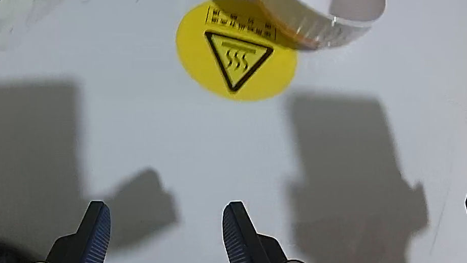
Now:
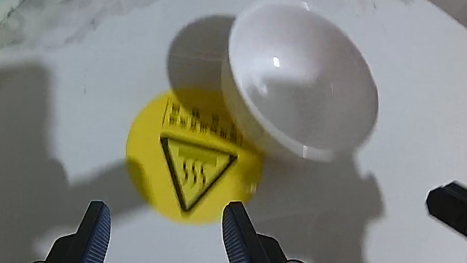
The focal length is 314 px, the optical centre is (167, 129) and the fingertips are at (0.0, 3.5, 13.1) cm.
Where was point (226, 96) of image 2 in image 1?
out of view
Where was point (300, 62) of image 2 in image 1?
out of view
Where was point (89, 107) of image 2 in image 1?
[141, 12]
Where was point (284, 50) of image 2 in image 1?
out of view
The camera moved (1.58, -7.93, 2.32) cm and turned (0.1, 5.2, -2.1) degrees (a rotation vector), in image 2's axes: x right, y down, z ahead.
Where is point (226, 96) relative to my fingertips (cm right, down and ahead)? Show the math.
In image 1: out of view, so can't triangulate
Depth ≈ 18.8 cm
Right of the camera = (x - centre x) × depth / focal length = (226 - 167) × 18.8 / 314 = 3.5 cm
Down from the camera = (y - centre y) × depth / focal length = (96 - 129) × 18.8 / 314 = -2.0 cm
From the fingertips = (right, down, depth) - fingertips = (3.5, -2.0, 18.8) - (0.0, 3.5, 13.1) = (3.5, -5.5, 5.7) cm
Between the fingers? no
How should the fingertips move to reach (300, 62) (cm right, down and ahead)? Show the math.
In image 1: out of view, so can't triangulate
Depth ≈ 23.5 cm
Right of the camera ≈ 10.9 cm
Down from the camera ≈ -5.5 cm
From the fingertips = (right, down, depth) - fingertips = (10.9, -5.5, 23.5) - (0.0, 3.5, 13.1) = (10.9, -9.0, 10.4) cm
Between the fingers? no
